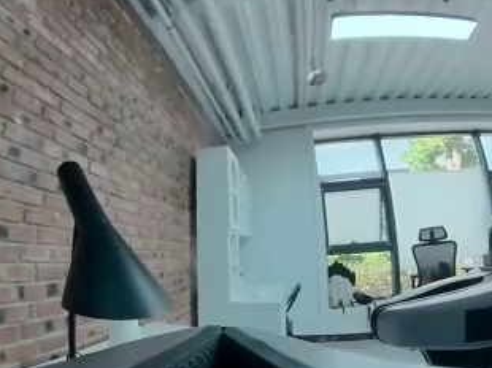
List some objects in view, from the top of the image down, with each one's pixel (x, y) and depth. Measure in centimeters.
1. white cabinet: [224, 194], 177.0 cm
2. black desk lamp: [107, 279], 26.6 cm

